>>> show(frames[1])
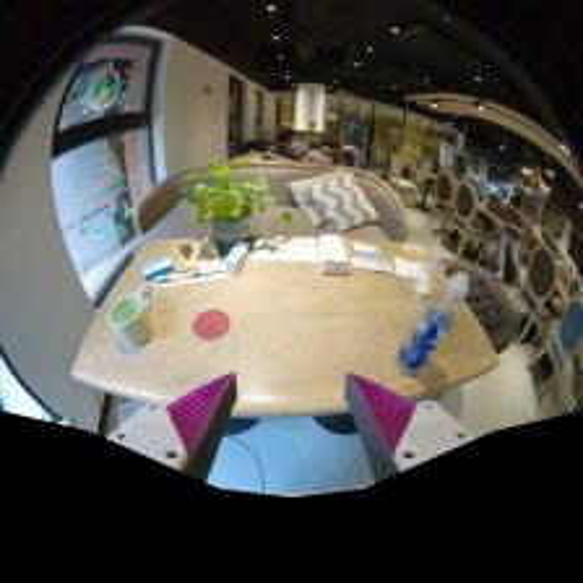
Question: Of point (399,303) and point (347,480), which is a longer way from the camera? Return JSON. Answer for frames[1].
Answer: {"estimate": "point (347,480)"}

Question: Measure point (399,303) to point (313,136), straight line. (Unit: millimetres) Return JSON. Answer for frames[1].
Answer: {"estimate_mm": 4941}

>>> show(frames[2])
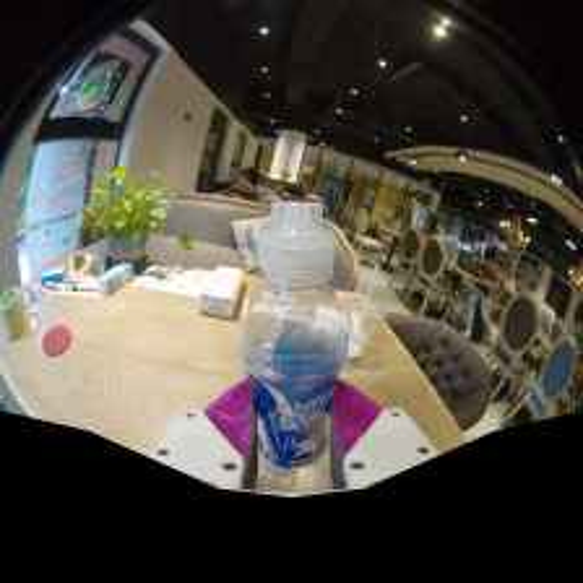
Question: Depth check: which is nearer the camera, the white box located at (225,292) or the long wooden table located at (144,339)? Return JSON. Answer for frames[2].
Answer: {"estimate": "long wooden table"}

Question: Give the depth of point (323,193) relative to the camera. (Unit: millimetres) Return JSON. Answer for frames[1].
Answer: {"estimate_mm": 1400}

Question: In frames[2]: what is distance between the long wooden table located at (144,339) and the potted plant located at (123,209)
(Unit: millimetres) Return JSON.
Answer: {"estimate_mm": 351}

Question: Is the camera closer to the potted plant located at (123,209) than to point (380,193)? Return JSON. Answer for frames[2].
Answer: {"estimate": true}

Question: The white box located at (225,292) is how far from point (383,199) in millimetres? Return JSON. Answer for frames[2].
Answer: {"estimate_mm": 6728}

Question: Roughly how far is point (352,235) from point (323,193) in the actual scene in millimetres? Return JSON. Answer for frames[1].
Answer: {"estimate_mm": 342}

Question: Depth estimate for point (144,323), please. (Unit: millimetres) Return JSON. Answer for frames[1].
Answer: {"estimate_mm": 425}

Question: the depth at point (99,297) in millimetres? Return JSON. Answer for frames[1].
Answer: {"estimate_mm": 1036}

